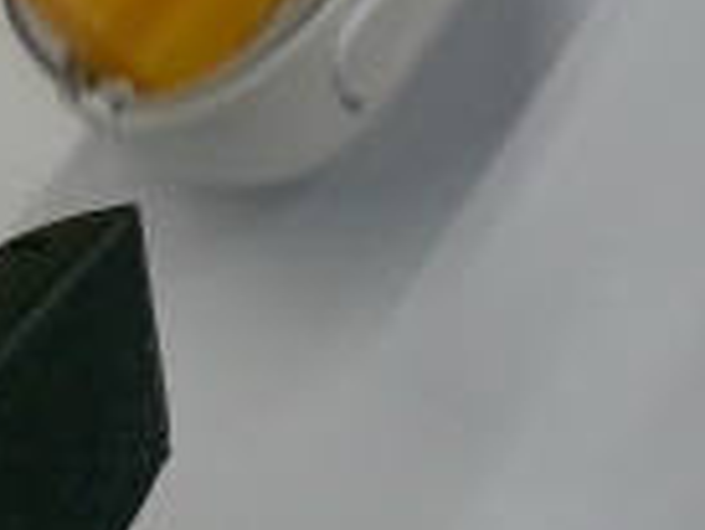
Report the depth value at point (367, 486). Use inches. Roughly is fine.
9 inches
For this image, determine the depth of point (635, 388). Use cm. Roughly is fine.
23 centimetres
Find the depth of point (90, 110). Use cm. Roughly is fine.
23 centimetres
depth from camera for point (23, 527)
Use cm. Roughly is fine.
8 centimetres
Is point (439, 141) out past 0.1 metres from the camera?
yes
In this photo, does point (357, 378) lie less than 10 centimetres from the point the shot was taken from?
no
